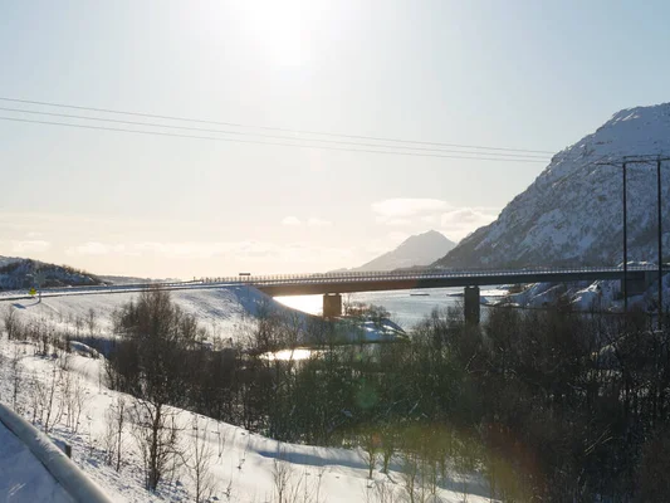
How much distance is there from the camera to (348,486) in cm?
1990

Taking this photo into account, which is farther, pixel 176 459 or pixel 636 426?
pixel 636 426

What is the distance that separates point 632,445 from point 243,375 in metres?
27.8

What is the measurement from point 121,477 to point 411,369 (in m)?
34.8

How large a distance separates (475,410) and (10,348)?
29.1 meters

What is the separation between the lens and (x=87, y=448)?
14982mm

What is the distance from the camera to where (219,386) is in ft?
149

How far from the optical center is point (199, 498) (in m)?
13.7

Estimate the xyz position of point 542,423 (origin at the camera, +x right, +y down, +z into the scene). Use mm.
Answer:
(11329, 9379, 32204)

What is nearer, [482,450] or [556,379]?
[482,450]

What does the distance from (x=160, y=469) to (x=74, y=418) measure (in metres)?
6.51

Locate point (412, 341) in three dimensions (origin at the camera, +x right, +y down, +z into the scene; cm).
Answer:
(721, 833, 5455)

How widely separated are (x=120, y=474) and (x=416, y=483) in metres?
14.4

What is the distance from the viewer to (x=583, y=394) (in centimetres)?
4329

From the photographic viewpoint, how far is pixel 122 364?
43797 millimetres

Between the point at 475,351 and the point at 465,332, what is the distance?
557 centimetres

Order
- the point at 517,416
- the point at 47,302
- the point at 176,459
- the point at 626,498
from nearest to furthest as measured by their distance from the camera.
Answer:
the point at 176,459
the point at 626,498
the point at 517,416
the point at 47,302

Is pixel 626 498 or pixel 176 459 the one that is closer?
pixel 176 459

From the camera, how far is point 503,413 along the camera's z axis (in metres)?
35.8

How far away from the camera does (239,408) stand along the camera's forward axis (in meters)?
45.7

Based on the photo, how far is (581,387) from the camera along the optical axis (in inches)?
1656

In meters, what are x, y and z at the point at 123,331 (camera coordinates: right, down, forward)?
(-21.68, 8.21, 60.58)

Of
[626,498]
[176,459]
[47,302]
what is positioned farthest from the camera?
[47,302]
